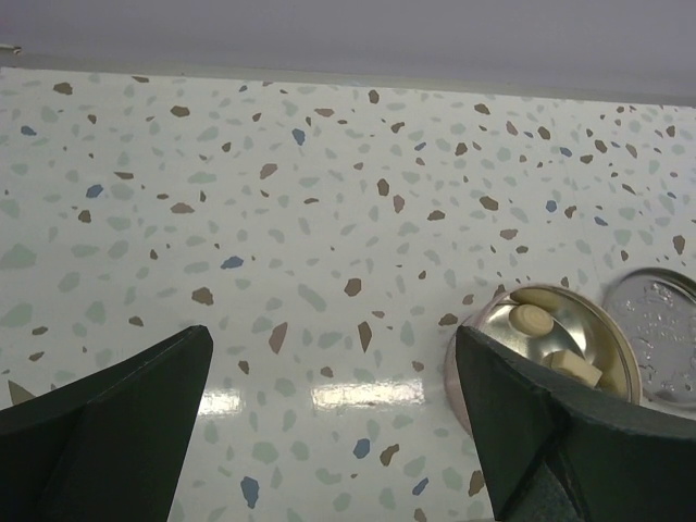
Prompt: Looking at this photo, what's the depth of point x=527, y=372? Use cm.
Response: 9.8cm.

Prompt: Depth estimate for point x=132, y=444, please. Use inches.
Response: 3.7in.

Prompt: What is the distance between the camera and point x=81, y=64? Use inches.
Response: 17.3in.

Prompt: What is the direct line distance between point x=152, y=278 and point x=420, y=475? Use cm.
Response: 27.4cm.

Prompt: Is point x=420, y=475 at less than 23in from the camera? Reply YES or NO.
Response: YES.

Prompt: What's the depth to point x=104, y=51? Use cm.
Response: 44.7cm.

